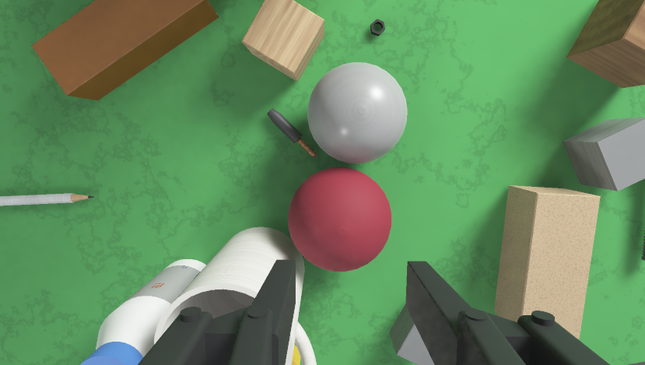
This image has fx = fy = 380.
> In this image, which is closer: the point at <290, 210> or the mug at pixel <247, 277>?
The mug at pixel <247, 277>
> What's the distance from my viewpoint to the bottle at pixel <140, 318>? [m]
0.212 m
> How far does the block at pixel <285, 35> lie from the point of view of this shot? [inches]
9.5 in
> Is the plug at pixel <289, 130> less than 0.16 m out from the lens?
No
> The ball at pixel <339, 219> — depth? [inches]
8.8 in
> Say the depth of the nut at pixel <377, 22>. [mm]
275 mm
